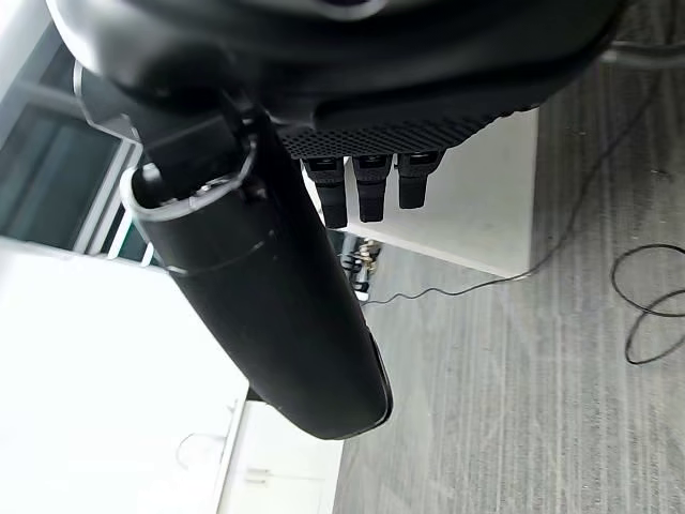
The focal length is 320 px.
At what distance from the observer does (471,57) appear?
47 millimetres

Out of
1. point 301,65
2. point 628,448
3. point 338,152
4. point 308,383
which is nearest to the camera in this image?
point 301,65

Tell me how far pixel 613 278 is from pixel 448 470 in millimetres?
794

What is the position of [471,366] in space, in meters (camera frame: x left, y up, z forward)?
(-0.448, -0.345, 1.114)

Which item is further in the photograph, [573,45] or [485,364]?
[485,364]

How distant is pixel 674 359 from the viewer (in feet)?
1.943

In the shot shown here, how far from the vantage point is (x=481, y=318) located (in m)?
1.125

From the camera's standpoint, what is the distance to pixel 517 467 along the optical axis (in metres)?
0.850

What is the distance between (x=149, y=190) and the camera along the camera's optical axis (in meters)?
0.053

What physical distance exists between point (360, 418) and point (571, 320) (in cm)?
93.1

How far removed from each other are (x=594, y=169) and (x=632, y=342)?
1.476 feet

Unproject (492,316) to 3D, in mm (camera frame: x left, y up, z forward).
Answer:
(-501, -164, 1070)

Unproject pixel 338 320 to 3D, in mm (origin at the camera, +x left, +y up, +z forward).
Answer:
(1, -11, 66)

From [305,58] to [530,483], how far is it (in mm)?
1066

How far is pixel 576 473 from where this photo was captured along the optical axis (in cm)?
70.9

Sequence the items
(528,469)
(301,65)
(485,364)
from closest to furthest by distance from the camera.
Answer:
(301,65) < (528,469) < (485,364)

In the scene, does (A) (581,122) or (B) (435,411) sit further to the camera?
(B) (435,411)

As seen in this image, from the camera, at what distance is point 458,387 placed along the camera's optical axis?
3.769 feet

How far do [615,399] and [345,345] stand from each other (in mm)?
872

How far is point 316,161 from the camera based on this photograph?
0.394ft

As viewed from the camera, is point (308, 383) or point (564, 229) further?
point (564, 229)

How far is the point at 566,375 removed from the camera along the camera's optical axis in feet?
2.585

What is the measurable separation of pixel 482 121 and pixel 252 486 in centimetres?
233.3
